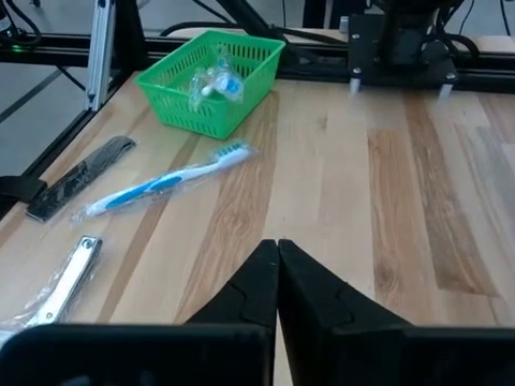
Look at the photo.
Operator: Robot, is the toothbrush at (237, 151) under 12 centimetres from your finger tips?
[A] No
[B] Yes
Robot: A
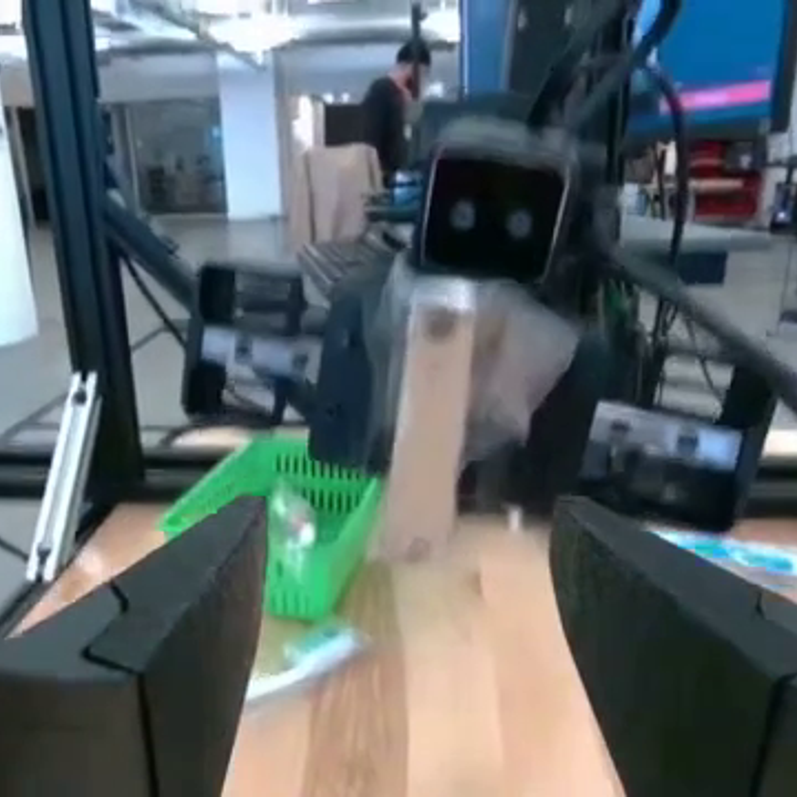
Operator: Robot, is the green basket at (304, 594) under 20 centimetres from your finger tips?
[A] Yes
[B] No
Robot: B
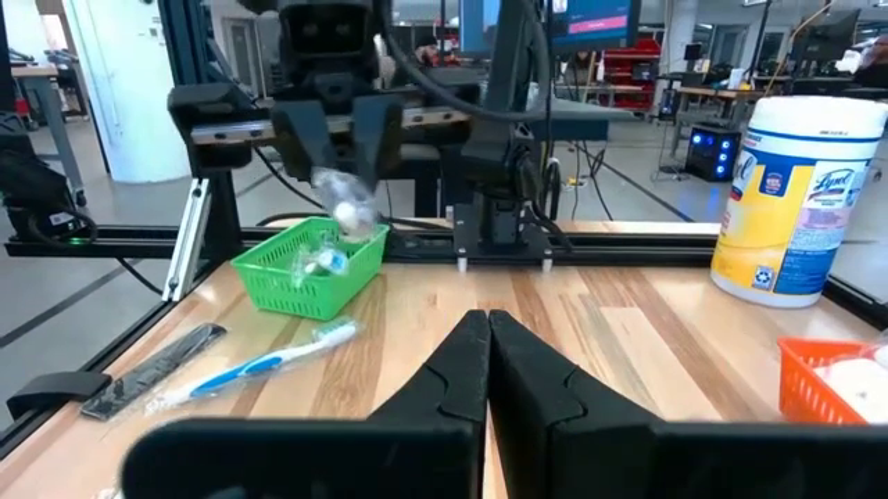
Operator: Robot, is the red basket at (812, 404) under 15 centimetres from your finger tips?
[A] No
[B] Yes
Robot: A
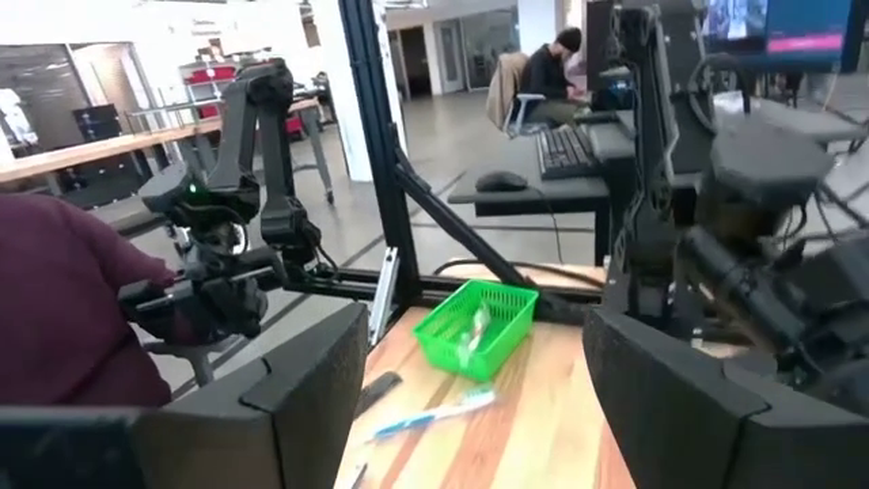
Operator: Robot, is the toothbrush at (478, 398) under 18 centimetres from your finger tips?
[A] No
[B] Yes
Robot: A
